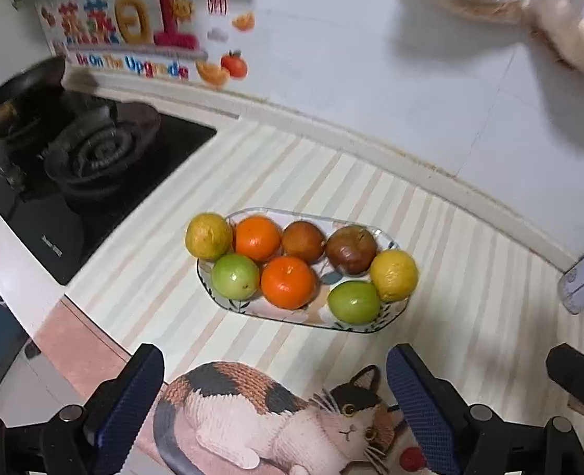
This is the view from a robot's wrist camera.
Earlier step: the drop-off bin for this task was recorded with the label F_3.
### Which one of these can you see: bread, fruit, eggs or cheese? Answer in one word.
Fruit

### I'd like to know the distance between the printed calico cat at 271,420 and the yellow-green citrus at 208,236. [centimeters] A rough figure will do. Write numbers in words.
twenty-two centimetres

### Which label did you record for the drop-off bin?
The drop-off bin was labelled F_3.

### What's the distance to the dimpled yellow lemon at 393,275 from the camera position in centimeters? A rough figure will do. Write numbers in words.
thirty-four centimetres

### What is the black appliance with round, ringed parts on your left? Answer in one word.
Stove

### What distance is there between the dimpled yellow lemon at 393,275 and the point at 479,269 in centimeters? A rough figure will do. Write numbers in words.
twenty centimetres

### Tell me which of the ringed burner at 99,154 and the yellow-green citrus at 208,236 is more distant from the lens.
the ringed burner

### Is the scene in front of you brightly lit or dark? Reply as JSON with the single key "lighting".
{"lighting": "bright"}

